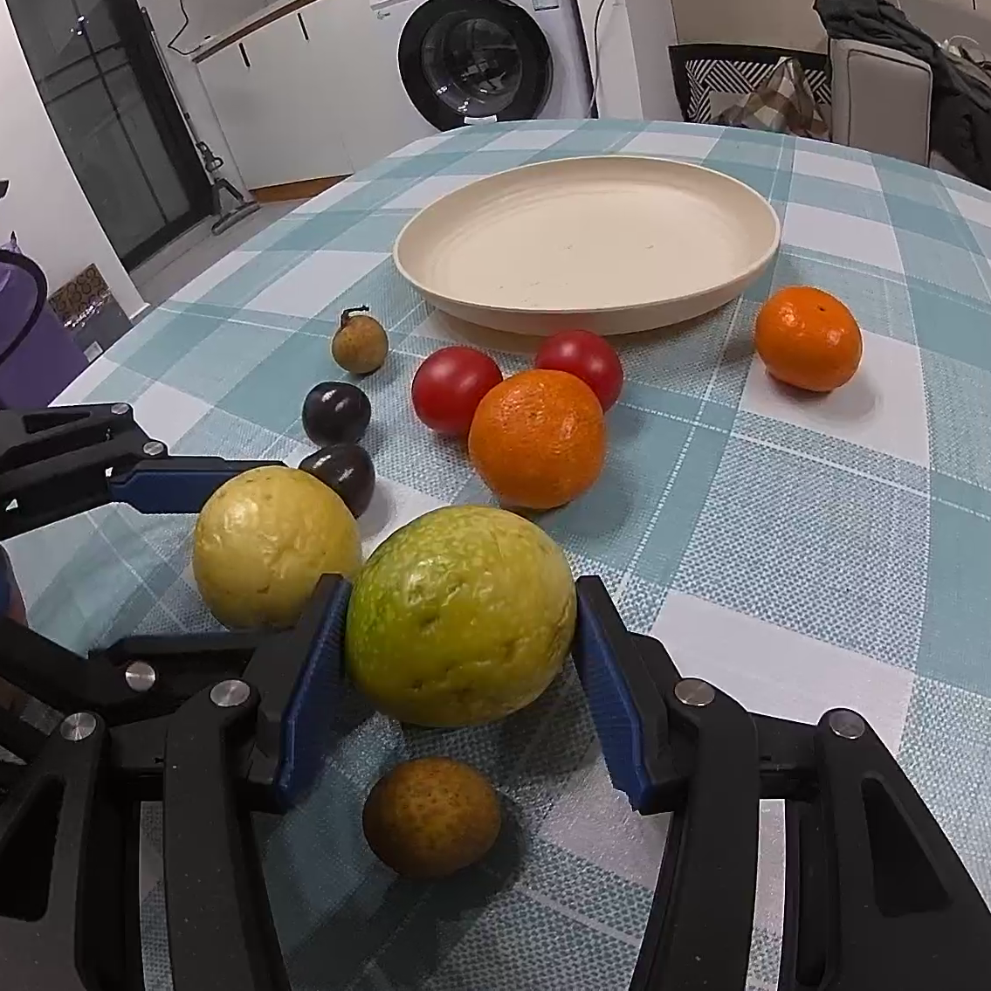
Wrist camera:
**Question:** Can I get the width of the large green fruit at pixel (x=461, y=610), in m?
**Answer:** 0.046 m

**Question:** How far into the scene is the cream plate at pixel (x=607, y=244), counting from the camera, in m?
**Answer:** 0.264 m

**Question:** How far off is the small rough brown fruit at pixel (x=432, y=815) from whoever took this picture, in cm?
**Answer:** 8.6 cm

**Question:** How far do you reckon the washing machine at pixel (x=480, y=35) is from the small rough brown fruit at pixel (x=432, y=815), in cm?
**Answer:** 178.9 cm

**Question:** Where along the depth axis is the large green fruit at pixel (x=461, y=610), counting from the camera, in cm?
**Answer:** 9.5 cm

